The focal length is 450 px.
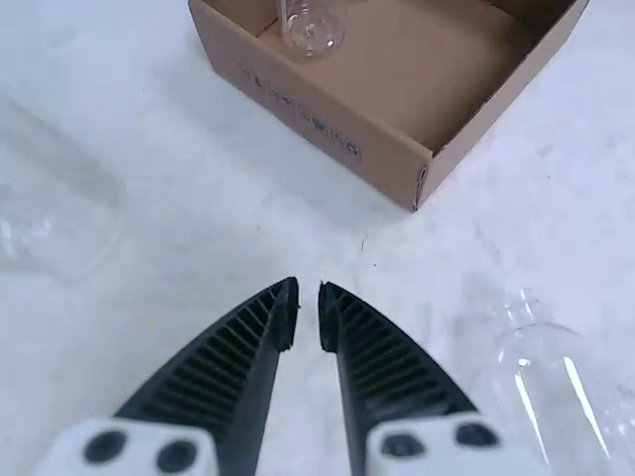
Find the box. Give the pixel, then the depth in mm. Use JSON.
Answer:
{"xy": [397, 90], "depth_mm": 307}

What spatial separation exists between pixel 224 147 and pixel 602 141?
0.25 m

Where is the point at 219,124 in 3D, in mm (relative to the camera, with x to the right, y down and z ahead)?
(-71, -77, 303)

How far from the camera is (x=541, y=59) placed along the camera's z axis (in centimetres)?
27.8

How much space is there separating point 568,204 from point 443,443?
24.3 cm

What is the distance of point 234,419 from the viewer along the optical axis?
8.6cm

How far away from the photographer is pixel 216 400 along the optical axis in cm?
8.9

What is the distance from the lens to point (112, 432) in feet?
0.24

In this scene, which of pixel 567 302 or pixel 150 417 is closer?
pixel 150 417

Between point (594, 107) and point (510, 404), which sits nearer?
point (510, 404)

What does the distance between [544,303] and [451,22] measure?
0.701 feet

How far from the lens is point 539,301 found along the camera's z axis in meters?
0.24

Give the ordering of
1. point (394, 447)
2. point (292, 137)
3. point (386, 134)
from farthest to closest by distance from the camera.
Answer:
point (292, 137) > point (386, 134) > point (394, 447)

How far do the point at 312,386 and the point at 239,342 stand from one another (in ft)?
0.42

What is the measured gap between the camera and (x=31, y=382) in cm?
23.8

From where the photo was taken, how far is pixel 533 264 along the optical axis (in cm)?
25.6

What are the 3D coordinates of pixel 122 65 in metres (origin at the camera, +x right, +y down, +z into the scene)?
(-0.146, -0.125, 0.324)

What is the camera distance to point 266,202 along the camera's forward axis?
0.28 meters

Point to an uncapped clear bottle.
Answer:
(560, 387)
